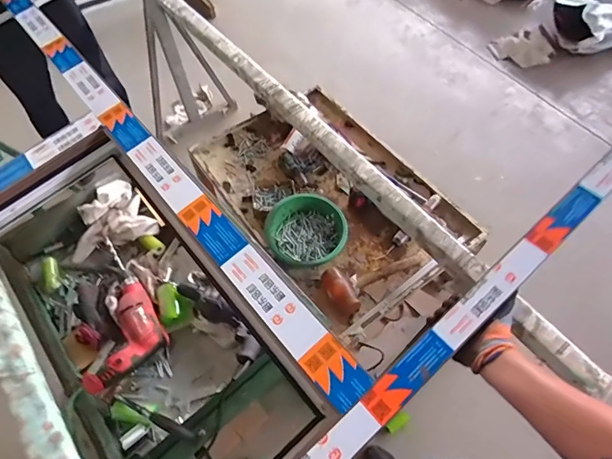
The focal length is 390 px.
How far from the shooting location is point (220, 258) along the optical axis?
27.96 inches

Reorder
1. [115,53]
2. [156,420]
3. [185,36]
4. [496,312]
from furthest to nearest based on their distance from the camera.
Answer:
[115,53] → [185,36] → [156,420] → [496,312]

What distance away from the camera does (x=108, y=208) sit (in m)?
1.042

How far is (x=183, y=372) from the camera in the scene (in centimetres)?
90.2

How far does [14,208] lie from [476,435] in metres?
1.516

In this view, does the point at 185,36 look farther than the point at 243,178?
Yes

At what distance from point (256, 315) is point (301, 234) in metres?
0.516

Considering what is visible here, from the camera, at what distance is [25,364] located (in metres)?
0.748

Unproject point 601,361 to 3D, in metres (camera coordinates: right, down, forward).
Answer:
(1.571, 0.700, 2.088)

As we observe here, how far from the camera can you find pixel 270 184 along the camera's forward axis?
1.244 m

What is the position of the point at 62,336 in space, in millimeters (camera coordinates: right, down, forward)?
(-592, 260, 956)

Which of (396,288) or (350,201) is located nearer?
(396,288)

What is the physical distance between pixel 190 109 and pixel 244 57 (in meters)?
1.067

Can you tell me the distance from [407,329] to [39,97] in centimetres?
196.4

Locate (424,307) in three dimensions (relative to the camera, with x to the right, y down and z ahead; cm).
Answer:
(42.4, 28.0, 140.7)

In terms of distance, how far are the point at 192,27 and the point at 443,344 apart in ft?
4.265

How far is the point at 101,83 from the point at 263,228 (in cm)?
56.5

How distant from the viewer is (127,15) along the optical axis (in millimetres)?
2202

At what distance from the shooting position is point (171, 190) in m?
0.794

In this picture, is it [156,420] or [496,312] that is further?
[156,420]

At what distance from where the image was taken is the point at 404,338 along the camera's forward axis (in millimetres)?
1613

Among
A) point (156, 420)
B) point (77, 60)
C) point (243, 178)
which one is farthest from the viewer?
point (243, 178)

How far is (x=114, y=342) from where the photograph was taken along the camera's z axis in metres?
0.909
